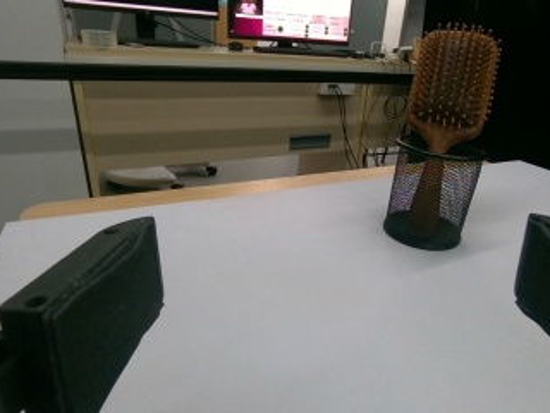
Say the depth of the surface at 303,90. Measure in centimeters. around 155.2 cm
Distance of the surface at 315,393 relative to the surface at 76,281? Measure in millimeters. around 183 mm
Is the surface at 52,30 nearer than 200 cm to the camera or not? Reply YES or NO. YES
